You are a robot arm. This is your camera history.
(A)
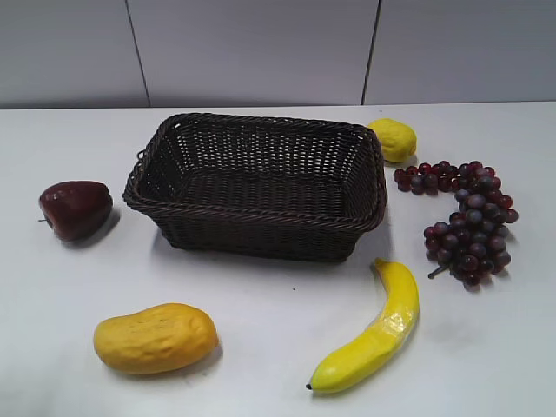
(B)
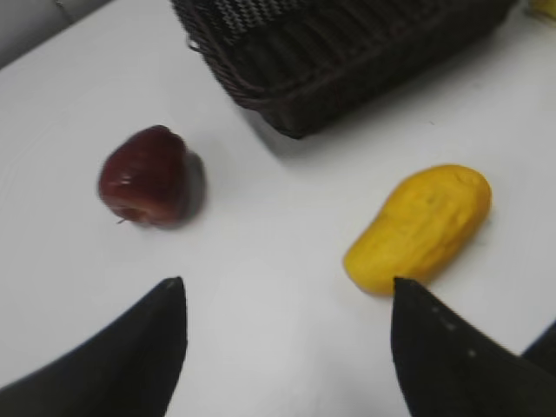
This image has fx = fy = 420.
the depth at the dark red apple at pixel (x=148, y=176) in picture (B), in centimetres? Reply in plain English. The distance between the camera and the dark red apple at pixel (x=148, y=176) in picture (B) comes out to 32.3cm.
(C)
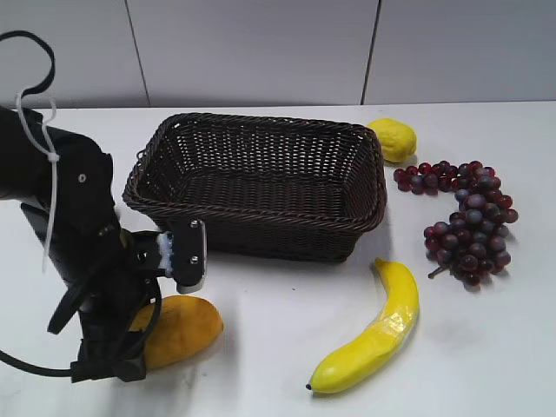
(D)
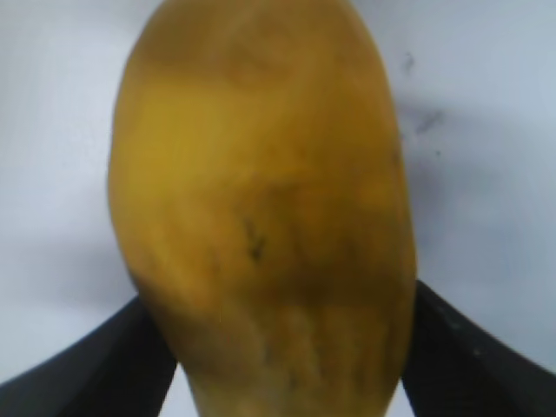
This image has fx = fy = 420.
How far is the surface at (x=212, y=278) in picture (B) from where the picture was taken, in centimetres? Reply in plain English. In camera coordinates, the surface at (x=212, y=278) in picture (B) has a depth of 32.3cm.
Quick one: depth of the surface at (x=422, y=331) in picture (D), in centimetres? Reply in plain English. The distance between the camera and the surface at (x=422, y=331) in picture (D) comes out to 10.0cm.
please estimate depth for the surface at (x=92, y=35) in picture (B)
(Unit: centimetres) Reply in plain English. The distance between the lens and the surface at (x=92, y=35) in picture (B) is 44.9cm.
